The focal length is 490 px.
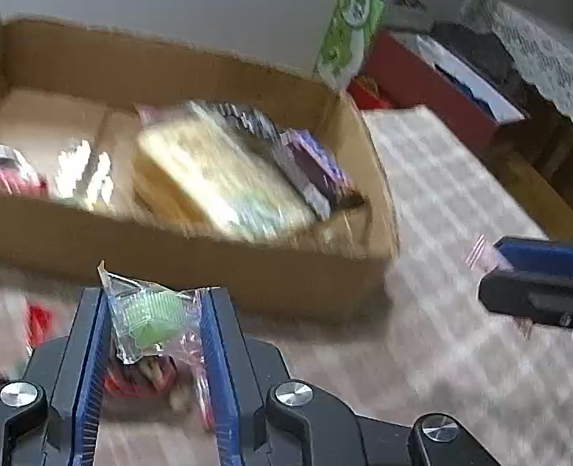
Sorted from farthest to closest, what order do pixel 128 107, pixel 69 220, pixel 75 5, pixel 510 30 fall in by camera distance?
pixel 510 30, pixel 75 5, pixel 128 107, pixel 69 220

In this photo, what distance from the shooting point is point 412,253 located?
0.353m

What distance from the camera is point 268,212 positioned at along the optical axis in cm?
26.3

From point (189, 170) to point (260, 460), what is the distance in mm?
204

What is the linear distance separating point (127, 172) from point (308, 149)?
11.5cm

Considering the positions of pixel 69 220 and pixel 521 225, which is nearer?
pixel 69 220

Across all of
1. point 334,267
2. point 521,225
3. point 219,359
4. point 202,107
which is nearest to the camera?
point 219,359

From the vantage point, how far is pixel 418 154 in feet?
1.497

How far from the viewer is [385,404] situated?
0.255m

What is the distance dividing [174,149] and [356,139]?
124 mm

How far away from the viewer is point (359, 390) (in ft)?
0.840

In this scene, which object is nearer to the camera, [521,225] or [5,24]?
[5,24]

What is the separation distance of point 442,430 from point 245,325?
18.6 centimetres

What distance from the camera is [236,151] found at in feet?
0.918

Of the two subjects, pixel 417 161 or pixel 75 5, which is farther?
pixel 75 5

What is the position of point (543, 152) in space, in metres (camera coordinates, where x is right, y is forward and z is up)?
(0.881, 1.452, 0.232)

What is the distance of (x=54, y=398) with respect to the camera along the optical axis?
7.6 cm

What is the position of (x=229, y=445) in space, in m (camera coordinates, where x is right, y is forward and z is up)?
(-0.008, 0.078, -0.037)

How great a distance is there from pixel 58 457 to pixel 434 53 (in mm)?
1000

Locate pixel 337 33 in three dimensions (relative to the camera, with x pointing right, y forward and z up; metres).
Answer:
(0.121, 0.951, 0.406)

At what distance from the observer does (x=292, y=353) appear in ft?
0.844

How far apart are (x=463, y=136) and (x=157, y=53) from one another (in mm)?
642

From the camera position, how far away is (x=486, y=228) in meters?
0.413
